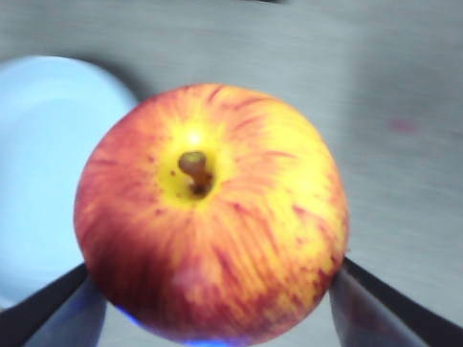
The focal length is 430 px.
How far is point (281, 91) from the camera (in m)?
0.322
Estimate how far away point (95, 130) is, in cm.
36.0
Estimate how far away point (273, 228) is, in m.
0.094
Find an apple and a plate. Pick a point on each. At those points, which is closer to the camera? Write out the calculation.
Apple: at (209, 215), depth ~ 9.5 cm
Plate: at (14, 172), depth ~ 37.7 cm
Depths: 9.5 < 37.7
Closer: apple
